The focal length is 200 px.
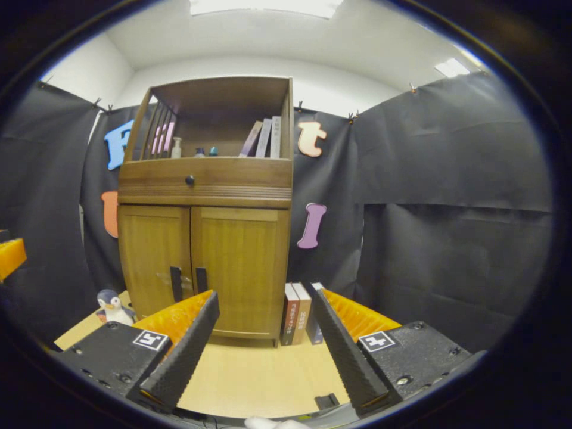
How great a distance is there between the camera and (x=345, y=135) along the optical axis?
1.26 metres

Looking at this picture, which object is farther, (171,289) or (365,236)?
(365,236)

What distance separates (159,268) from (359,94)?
6.528ft

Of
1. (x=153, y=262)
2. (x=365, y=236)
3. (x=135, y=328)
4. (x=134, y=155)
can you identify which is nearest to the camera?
(x=135, y=328)

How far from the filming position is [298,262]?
3.839 feet

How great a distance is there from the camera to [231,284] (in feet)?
1.69

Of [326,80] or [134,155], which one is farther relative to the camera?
[326,80]

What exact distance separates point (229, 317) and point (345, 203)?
1.05 m

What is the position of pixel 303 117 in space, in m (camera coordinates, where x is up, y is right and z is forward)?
(0.775, 0.140, 1.183)

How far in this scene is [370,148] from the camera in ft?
3.68

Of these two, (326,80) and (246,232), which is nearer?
(246,232)

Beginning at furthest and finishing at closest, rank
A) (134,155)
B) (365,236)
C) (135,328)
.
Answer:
(365,236), (134,155), (135,328)

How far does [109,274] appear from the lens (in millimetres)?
705

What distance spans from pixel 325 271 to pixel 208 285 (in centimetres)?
89.9

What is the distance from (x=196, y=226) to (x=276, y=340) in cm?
53.8

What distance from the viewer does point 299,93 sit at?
1216 millimetres

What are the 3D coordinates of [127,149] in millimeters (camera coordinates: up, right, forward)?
(266, -543, 456)

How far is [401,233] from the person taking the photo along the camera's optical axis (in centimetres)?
85.4

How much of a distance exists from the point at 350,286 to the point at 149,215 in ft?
4.38

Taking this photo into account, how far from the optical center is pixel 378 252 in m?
1.02

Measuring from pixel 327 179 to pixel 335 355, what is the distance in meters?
1.20

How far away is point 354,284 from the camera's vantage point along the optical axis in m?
1.26

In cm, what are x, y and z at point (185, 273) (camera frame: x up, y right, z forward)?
(-20.2, -30.0, 49.0)
